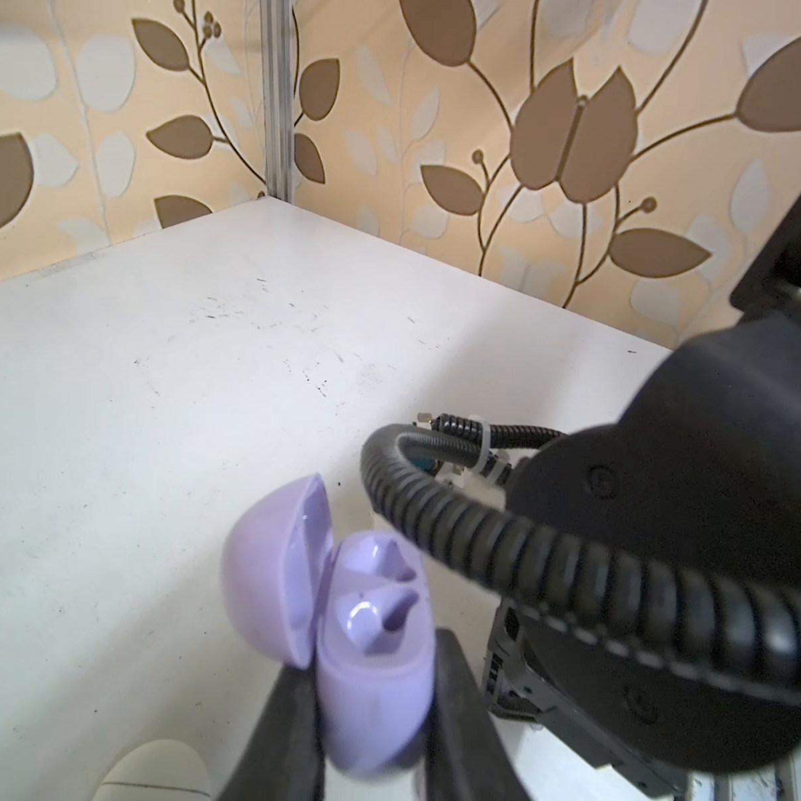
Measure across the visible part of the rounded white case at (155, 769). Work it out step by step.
Physical span ≈ 4.1 cm
Opposite edges: (110, 769), (207, 769)
Apparent span = 207 - 110 = 97 px
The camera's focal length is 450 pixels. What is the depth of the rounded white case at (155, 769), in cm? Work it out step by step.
Distance from the camera = focal length · physical span / apparent span = 450 · 4.1 / 97 = 19.0 cm
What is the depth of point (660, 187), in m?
0.54
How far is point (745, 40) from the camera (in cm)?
44.7
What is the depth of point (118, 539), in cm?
29.3
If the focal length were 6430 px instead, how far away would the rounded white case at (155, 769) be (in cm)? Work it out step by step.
Distance from the camera = focal length · physical span / apparent span = 6430 · 4.1 / 97 = 271.8 cm
